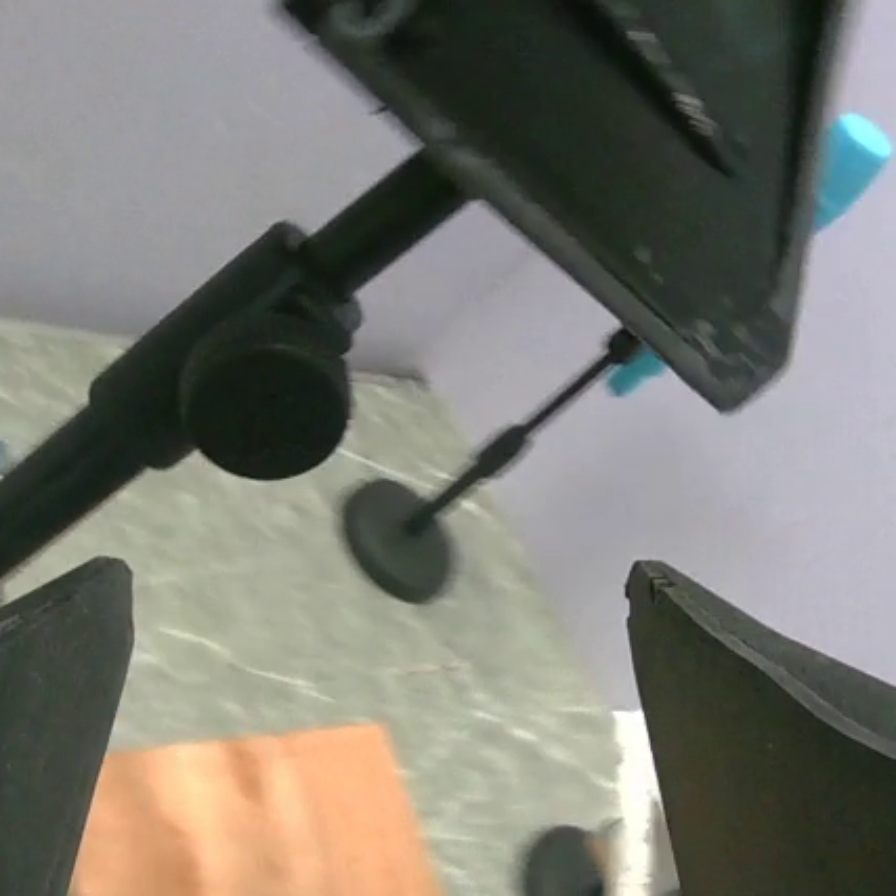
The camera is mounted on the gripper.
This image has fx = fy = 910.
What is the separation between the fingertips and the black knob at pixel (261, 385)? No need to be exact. From the end effector fingertips to the black knob at pixel (261, 385) it is 2 inches.
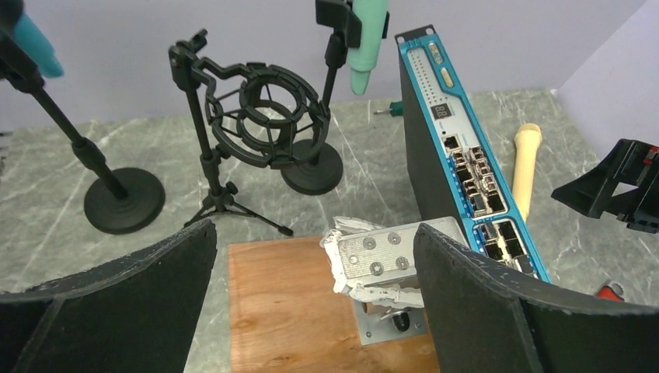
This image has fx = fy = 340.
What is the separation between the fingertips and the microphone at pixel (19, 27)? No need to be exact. From the end effector fingertips to the microphone at pixel (19, 27) it is 13 inches.
